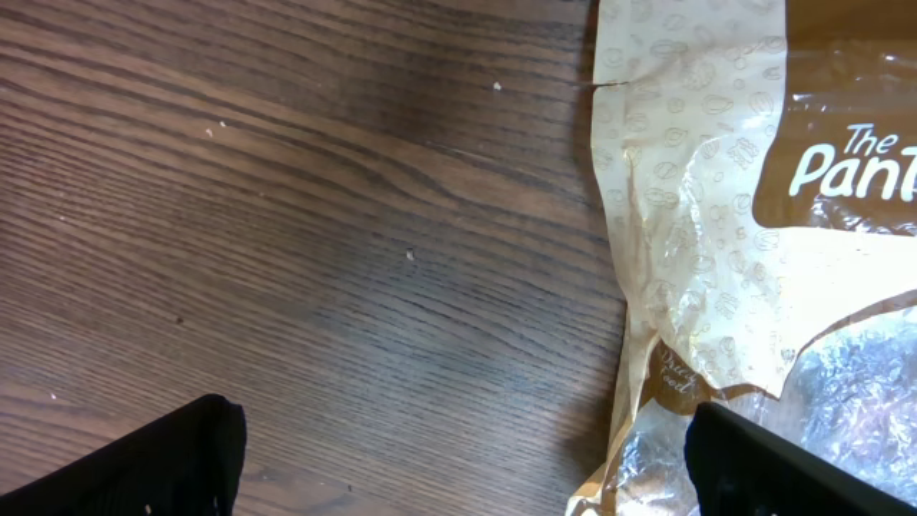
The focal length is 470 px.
Up/down (gripper camera) from the tool axis to the packet = up
side offset from the fingertips to the packet (cm; positive means right) = 7.2
forward reach from the fingertips to the packet (cm) = 4.6
